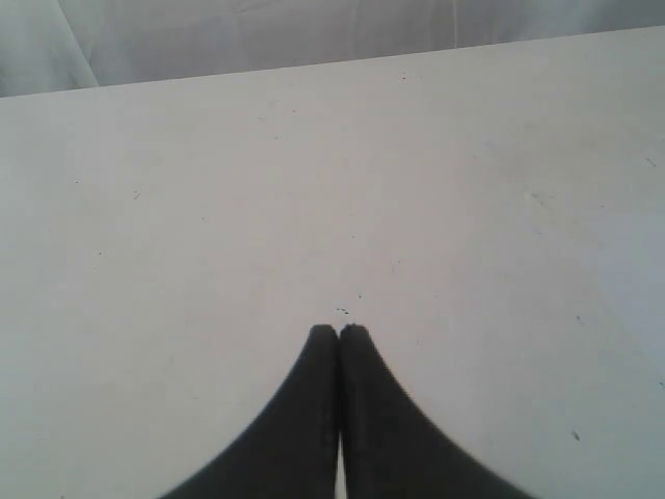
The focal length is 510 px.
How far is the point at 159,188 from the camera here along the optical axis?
476mm

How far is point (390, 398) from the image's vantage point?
8.4 centimetres

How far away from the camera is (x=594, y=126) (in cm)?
46.9

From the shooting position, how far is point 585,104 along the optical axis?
50.5cm

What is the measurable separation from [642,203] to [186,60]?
654 millimetres

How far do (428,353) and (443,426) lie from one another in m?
0.04

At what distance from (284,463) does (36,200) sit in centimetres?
50.3

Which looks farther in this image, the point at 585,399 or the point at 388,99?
the point at 388,99

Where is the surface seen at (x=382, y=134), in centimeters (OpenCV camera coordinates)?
(5.1, -9.1, 50.5)

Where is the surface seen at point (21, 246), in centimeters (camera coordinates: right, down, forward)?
(-25.5, 1.7, 42.6)

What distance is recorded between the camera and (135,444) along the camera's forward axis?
26.6 cm

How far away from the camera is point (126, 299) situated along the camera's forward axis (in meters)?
0.36

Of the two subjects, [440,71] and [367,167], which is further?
[440,71]

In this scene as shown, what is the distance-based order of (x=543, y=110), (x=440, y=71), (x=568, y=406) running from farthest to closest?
(x=440, y=71) → (x=543, y=110) → (x=568, y=406)

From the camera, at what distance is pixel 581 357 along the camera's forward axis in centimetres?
27.7

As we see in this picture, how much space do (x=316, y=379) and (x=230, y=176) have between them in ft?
1.33

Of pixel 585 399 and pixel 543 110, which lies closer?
pixel 585 399

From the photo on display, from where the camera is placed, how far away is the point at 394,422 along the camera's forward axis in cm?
7.7

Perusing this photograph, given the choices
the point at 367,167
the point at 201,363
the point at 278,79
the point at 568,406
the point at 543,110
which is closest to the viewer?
the point at 568,406

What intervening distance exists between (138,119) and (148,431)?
0.44 meters

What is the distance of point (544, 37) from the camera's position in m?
0.72

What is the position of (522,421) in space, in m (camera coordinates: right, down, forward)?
(0.093, 0.095, 0.251)

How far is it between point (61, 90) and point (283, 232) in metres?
0.59
